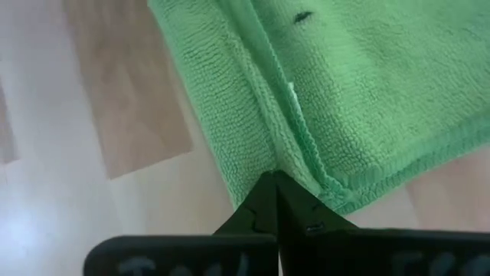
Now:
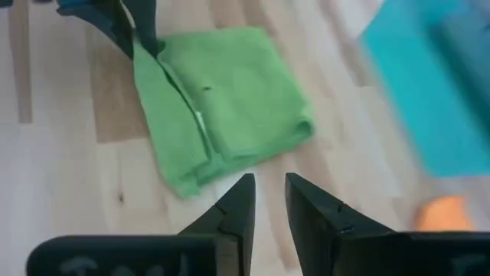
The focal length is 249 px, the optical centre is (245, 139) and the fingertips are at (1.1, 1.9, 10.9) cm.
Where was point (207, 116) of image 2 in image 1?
[309, 85]
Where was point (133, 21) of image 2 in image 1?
out of view
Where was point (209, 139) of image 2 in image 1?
[314, 141]
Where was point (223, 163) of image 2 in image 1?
[350, 193]
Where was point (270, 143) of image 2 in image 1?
[455, 130]
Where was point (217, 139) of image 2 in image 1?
[332, 139]
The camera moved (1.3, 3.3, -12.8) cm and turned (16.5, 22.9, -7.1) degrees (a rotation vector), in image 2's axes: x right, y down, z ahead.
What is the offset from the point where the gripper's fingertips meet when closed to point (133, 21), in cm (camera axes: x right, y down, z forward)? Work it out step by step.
In image 1: out of view, so can't triangulate
Depth by eye ~ 21.5 cm
Right of the camera ~ -9.8 cm
Down from the camera ~ -10.3 cm
Offset = (right, down, depth) - fingertips = (-9.8, -10.3, 21.5) - (1.1, 1.9, 10.9) = (-10.9, -12.2, 10.6) cm
Would the fingertips close on that exact spot? no
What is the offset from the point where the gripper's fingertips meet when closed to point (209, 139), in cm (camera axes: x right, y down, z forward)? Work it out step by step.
In image 1: (314, 141)
Lens distortion: small
With the camera's turn undone = (314, 141) rotated by (-16.5, -22.9, 7.1) degrees = (208, 217)
Shift in y = 217 - 139 = 78 px
Pixels from centre = 217 - 139 = 78 px
Depth = (focal length * move down - pixels from centre * move ahead) / shift = (249 * 3.3 - 78 * (-12.8)) / 78 = (821.7 - (-998.4)) / 78 = 1820.1 / 78 = 23.3 cm
Right of the camera = (x - centre x) * depth / focal length = (209 - 245) * 23.3 / 249 = -3.4 cm
Down from the camera = (y - centre y) * depth / focal length = (139 - 139) * 23.3 / 249 = 0.0 cm
Offset = (right, down, depth) - fingertips = (-3.4, 0.0, 23.3) - (1.1, 1.9, 10.9) = (-4.5, -1.9, 12.4) cm
Would the fingertips close on that exact spot? no
